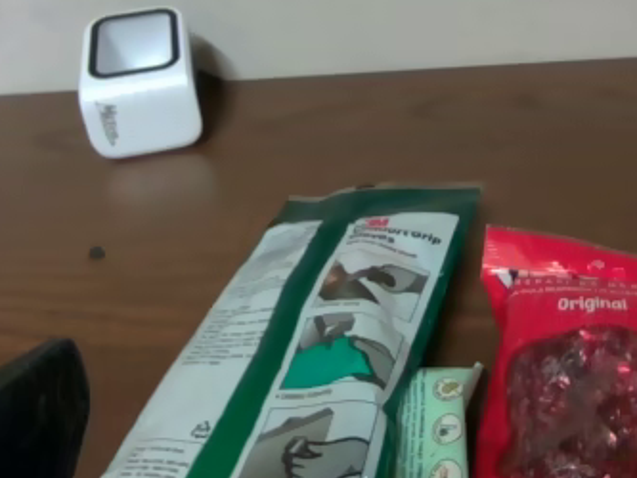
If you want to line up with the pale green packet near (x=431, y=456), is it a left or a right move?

right

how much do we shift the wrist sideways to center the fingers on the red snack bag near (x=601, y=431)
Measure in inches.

3.1 inches right

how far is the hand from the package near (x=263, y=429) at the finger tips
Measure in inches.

~6.7 inches

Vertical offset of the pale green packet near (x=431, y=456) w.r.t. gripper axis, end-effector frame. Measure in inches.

5.0 inches down

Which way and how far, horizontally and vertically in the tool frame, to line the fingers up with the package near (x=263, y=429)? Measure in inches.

2.0 inches left and 4.9 inches down

